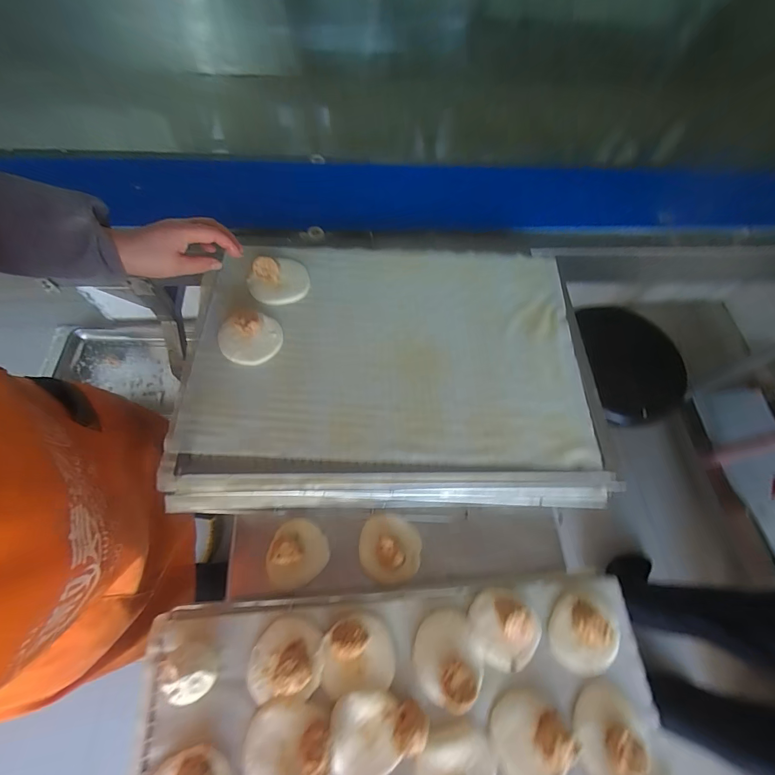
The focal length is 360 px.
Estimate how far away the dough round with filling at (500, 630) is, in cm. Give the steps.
Edges: (504, 589), (504, 672)
True size ~ 10.4 cm
Size in the image = 672 - 589 = 83 px
Depth = focal length * true size / size in the image = 360 * 10.4 / 83 = 45.1 cm
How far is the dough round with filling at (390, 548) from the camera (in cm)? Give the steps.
Edges: (390, 514), (390, 584)
True size ~ 10.2 cm
Size in the image = 584 - 514 = 70 px
Depth = focal length * true size / size in the image = 360 * 10.2 / 70 = 52.5 cm
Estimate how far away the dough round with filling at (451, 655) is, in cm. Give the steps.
Edges: (428, 614), (466, 713)
True size ~ 12.7 cm
Size in the image = sqrt((466 - 428)**2 + (713 - 614)**2) = 106 px
Depth = focal length * true size / size in the image = 360 * 12.7 / 106 = 43.1 cm
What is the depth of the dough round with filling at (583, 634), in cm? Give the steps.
Edges: (582, 592), (582, 678)
True size ~ 10.8 cm
Size in the image = 678 - 592 = 86 px
Depth = focal length * true size / size in the image = 360 * 10.8 / 86 = 45.2 cm
